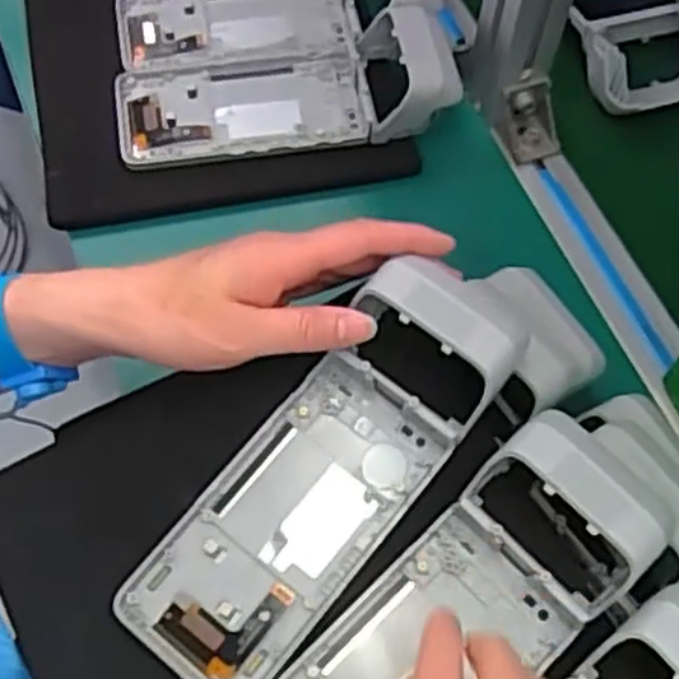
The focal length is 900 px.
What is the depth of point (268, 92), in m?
0.587
